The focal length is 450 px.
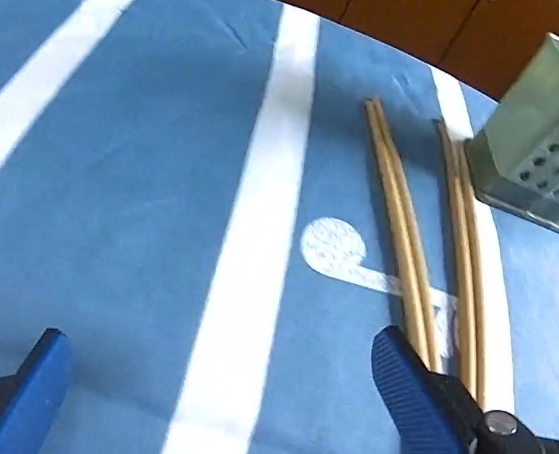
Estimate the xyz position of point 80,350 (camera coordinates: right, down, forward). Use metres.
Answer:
(-0.067, 0.043, 0.136)

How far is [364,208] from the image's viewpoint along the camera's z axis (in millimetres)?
221

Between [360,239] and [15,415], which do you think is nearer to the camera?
[15,415]

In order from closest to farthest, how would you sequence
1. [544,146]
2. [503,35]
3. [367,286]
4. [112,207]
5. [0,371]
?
[0,371], [112,207], [367,286], [544,146], [503,35]

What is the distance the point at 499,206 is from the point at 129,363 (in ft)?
0.791

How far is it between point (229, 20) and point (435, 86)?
0.554 ft

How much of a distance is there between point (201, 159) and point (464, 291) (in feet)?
0.476

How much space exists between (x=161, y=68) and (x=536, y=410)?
0.902 feet

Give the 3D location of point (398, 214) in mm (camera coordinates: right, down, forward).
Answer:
(61, -6, 221)

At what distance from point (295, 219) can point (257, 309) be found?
0.050 m

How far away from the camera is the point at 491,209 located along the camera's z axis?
265mm

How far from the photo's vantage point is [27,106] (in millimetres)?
183

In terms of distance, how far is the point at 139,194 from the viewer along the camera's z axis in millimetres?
179

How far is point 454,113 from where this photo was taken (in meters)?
0.313

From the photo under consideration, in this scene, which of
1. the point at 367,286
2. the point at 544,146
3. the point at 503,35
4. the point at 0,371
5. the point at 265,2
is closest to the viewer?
the point at 0,371

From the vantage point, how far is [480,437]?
7.4cm

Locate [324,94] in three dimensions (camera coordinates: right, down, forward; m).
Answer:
(0.029, -0.081, 0.264)

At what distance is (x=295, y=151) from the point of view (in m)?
0.226

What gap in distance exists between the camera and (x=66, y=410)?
123mm

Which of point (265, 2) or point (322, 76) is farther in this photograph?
point (265, 2)

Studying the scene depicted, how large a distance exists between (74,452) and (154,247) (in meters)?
0.084

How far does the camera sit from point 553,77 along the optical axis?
0.682 feet
